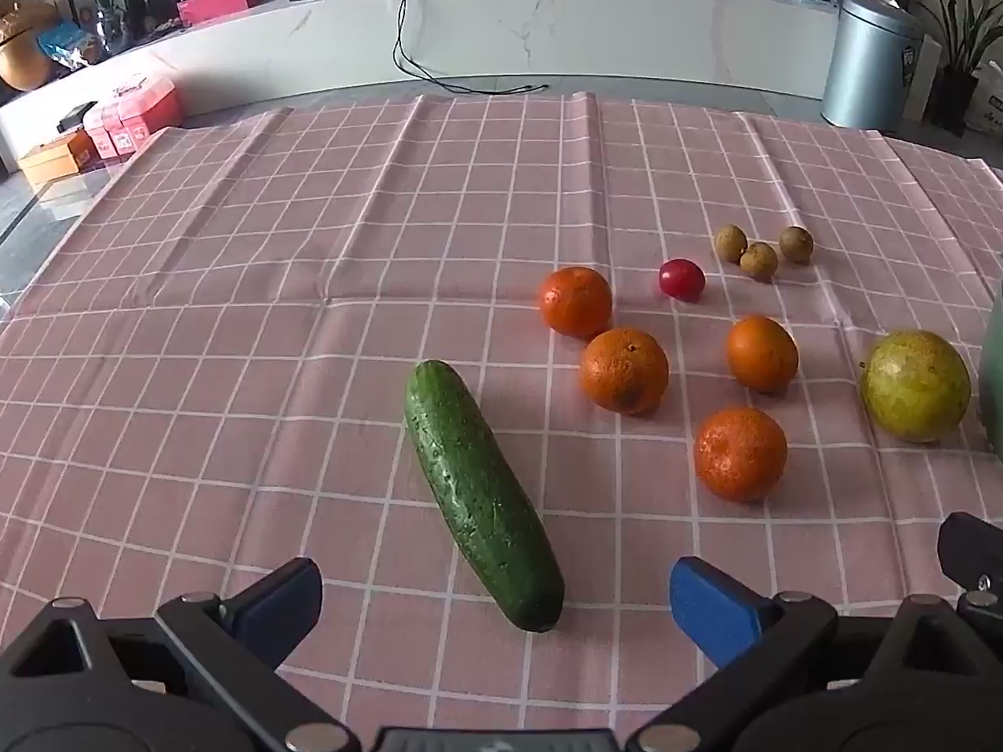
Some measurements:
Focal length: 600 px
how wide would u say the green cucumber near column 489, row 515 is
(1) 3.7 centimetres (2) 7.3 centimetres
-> 1
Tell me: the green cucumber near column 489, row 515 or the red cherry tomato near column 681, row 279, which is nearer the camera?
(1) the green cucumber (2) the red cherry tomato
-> 1
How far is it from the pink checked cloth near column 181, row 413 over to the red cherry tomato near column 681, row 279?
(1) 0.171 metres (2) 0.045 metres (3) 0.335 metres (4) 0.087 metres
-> 3
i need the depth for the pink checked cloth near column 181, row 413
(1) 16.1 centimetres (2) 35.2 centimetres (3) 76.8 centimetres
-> 2
